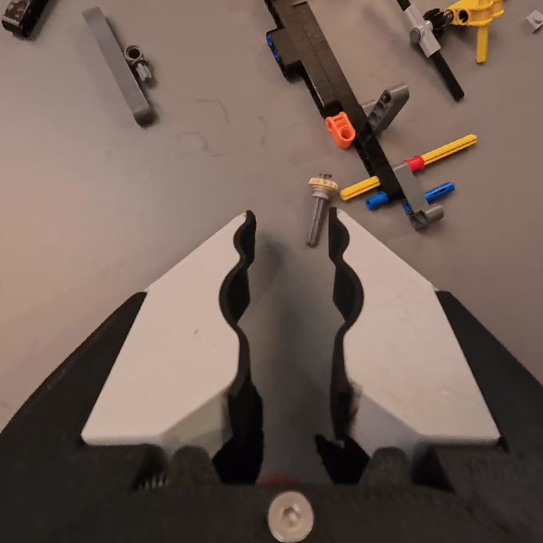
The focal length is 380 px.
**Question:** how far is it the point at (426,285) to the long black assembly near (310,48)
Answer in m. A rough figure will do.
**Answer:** Approximately 0.13 metres.

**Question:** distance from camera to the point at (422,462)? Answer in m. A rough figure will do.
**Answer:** Approximately 0.06 metres.

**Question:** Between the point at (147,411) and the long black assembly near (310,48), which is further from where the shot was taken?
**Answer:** The long black assembly near (310,48).

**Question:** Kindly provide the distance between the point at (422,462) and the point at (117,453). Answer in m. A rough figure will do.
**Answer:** Approximately 0.05 metres.

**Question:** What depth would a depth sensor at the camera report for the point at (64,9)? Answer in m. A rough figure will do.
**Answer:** Approximately 0.17 metres.

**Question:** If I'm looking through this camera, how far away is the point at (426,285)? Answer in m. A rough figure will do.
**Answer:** Approximately 0.09 metres.

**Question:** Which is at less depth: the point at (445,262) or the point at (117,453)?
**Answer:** The point at (117,453).

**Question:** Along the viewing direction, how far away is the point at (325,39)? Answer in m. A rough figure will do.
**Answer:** Approximately 0.17 metres.

